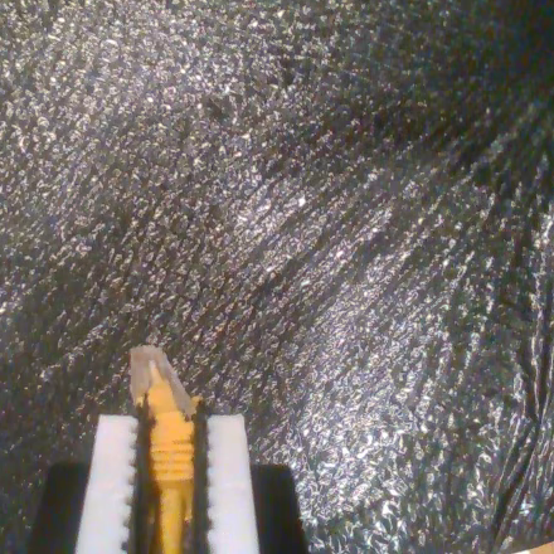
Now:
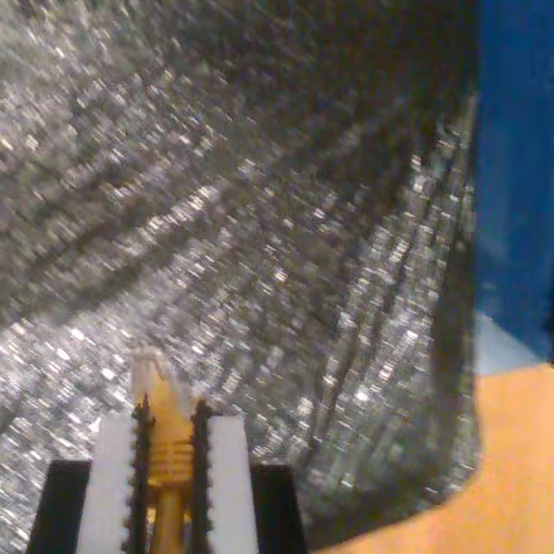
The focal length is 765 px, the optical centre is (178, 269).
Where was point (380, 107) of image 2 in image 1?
[517, 117]
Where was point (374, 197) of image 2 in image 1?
[533, 191]
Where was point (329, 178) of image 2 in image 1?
[485, 183]
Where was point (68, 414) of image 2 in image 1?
[304, 411]
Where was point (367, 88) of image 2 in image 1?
[499, 105]
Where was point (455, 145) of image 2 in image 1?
out of view
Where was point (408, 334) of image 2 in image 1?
out of view
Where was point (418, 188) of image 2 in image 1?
out of view
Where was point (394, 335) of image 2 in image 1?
out of view
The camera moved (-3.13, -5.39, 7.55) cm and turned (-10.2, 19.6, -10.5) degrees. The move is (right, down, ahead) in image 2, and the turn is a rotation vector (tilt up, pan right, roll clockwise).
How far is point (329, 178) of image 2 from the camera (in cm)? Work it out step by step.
Same point in image 1: (485, 183)
Lens distortion: small
With the camera's turn undone = (485, 183) rotated by (10.2, -19.6, 10.5) degrees = (236, 85)
Parallax in x = 236 − 329 = -93 px
Pixels from centre = 236 − 178 = 58 px
Depth = (focal length × move right − pixels from centre × move ahead) ÷ parallax = (765 × (-3.13) − 58 × 7.55) ÷ (-93) = (-2394.45 − 437.9) ÷ (-93) = -2832.35 ÷ (-93) = 30.5 cm
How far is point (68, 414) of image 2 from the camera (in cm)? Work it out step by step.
Same point in image 1: (304, 411)
Lens distortion: small
With the camera's turn undone = (304, 411) rotated by (10.2, -19.6, 10.5) degrees = (25, 269)
Parallax in y = 269 − 414 = -145 px
Pixels from centre = 269 − 269 = 0 px
Depth = (focal length × move down − pixels from centre × move ahead) ÷ parallax = (765 × (-5.39) − 0 × 7.55) ÷ (-145) = (-4123.35 − 0) ÷ (-145) = -4123.35 ÷ (-145) = 28.4 cm
